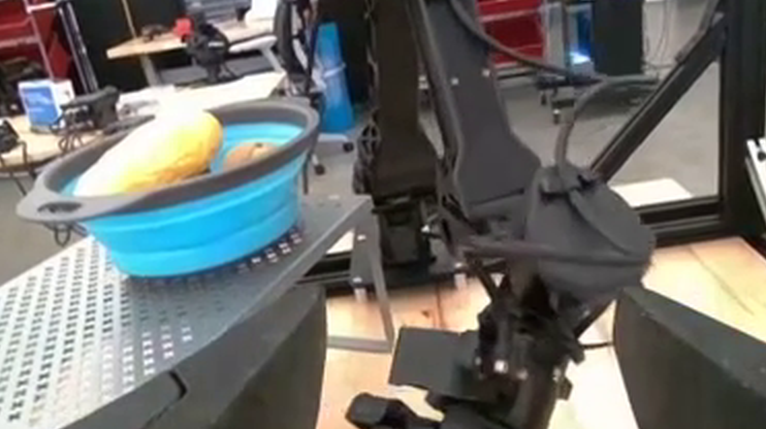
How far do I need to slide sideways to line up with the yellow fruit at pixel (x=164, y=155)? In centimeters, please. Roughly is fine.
left 18 cm
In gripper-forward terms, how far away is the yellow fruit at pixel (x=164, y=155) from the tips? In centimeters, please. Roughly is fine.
around 34 cm
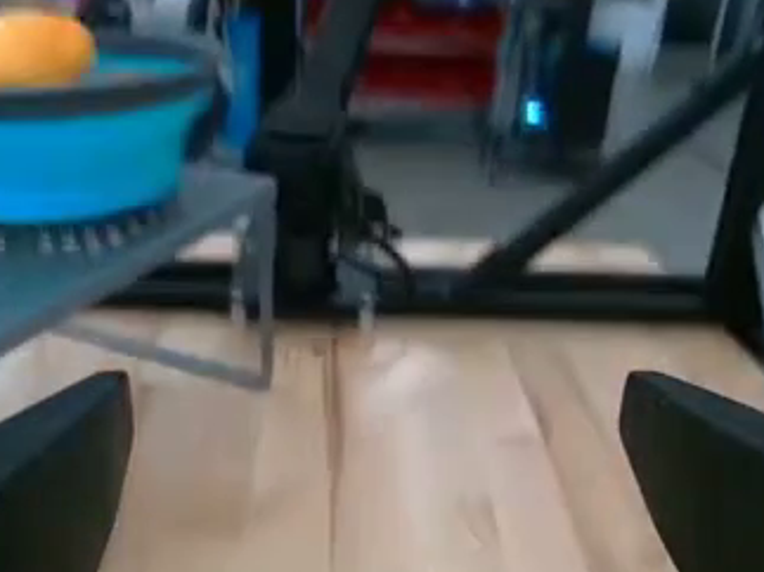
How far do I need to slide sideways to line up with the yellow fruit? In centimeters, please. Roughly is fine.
left 16 cm
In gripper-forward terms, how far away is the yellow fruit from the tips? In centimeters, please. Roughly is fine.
around 30 cm
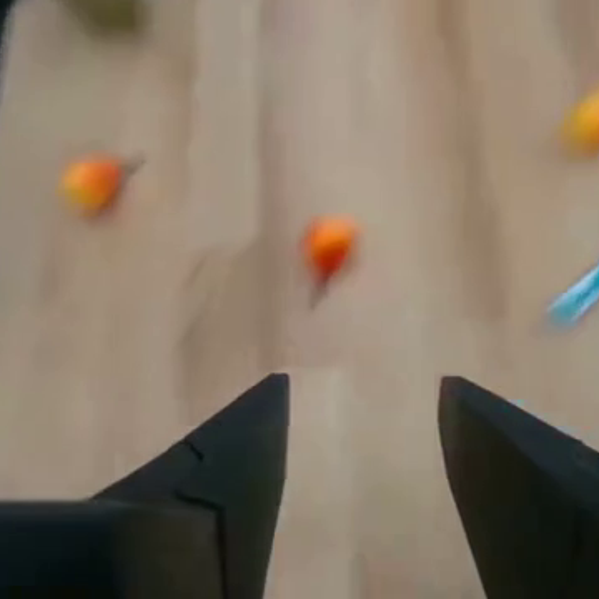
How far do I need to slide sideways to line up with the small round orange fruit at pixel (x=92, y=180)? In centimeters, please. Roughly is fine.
left 15 cm
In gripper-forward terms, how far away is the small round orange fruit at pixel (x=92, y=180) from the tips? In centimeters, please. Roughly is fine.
around 24 cm
